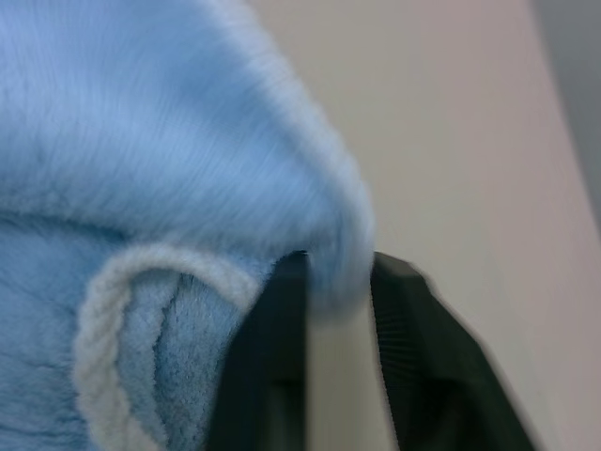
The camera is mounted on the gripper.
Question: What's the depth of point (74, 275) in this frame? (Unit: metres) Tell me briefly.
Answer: Roughly 0.078 meters.

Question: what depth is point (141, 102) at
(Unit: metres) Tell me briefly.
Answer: About 0.082 meters from the camera.

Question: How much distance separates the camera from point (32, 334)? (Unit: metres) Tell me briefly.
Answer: 0.074 meters from the camera.

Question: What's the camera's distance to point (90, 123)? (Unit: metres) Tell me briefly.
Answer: It's 0.077 meters away.

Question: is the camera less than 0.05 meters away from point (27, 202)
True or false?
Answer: false

